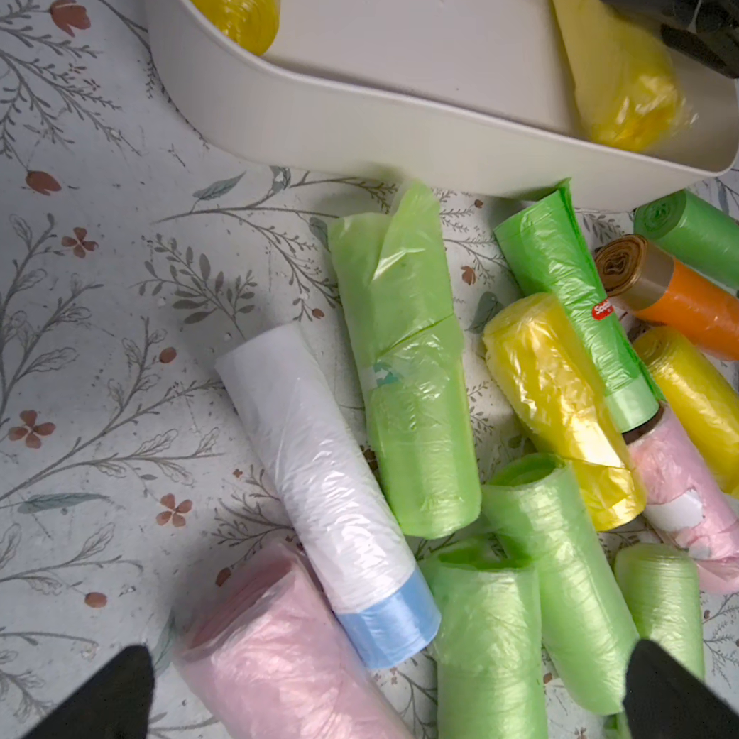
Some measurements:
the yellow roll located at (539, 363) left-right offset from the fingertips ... 3.3 inches right
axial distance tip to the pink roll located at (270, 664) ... 2.2 inches
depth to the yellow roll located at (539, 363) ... 10.3 inches
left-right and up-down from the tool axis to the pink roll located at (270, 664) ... 1.7 inches left, then 3.0 inches down
